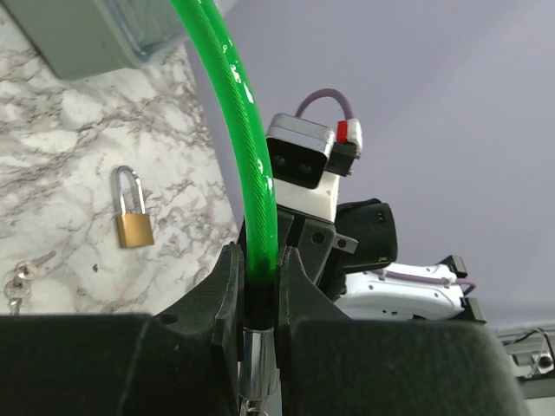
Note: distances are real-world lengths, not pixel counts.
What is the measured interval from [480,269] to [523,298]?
11.3cm

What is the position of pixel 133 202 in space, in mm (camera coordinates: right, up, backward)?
(-209, 14, -484)

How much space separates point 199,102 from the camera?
789 mm

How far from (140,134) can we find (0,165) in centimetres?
24.1

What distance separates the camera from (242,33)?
769 mm

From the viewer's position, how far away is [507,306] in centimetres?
76.3

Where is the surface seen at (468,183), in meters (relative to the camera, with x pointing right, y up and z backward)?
(0.405, 0.062, -0.726)

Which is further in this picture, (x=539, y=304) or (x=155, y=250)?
(x=539, y=304)

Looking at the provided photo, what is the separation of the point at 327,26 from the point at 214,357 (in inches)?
31.62

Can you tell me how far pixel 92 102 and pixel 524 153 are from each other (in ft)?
2.58

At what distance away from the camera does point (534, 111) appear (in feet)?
2.19

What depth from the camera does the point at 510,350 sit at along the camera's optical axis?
28.93 inches

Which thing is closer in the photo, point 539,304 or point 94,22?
point 94,22

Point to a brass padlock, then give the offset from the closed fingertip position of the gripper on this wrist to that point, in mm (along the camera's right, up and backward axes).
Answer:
[134,227], offset (-188, -2, -304)

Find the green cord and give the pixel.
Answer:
(252, 147)

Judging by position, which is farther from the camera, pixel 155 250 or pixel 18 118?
pixel 155 250

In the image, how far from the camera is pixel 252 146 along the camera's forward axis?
96 mm

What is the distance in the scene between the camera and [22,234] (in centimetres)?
31.8

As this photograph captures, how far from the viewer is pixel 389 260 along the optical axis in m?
0.30
